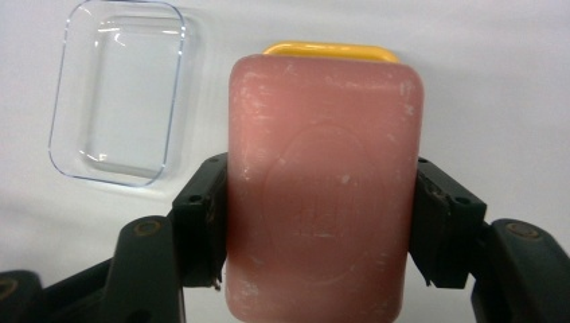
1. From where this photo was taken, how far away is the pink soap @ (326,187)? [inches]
2.7
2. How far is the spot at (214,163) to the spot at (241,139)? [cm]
1.9
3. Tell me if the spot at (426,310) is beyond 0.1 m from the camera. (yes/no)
Yes.
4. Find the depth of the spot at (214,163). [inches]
3.3
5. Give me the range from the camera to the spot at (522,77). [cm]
19.2
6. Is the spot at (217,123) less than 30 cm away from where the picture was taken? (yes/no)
Yes.
